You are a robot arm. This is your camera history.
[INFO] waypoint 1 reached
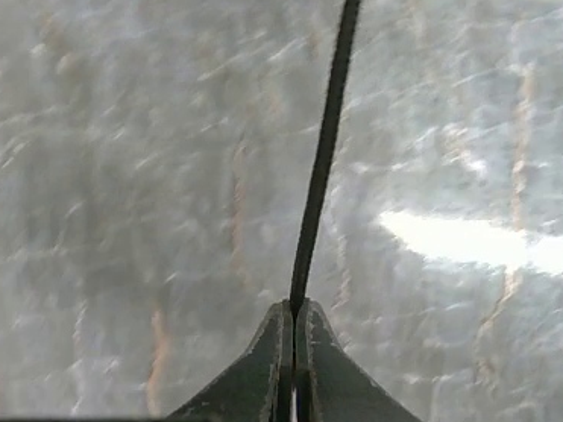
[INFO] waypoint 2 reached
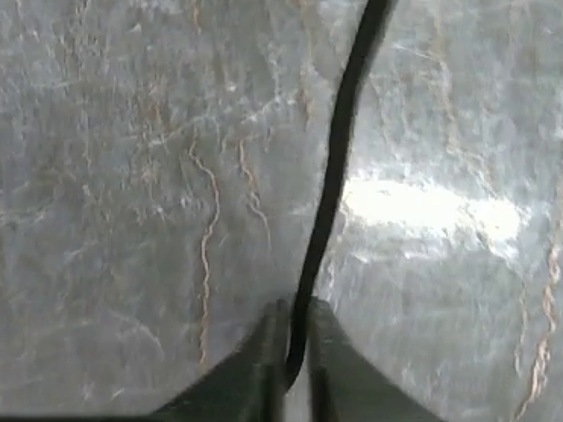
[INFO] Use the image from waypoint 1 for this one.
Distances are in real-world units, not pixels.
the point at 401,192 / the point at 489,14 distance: 60mm
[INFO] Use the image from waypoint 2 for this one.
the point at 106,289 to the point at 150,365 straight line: 24mm
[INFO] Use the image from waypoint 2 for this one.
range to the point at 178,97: 138mm
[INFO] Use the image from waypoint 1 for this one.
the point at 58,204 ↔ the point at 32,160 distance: 17mm
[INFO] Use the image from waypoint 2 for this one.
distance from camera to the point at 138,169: 142mm
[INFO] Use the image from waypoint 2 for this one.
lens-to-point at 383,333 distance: 156mm
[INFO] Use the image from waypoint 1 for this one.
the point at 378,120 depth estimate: 191mm
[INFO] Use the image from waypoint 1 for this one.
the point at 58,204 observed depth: 204mm
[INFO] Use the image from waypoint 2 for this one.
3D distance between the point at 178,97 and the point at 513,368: 114mm
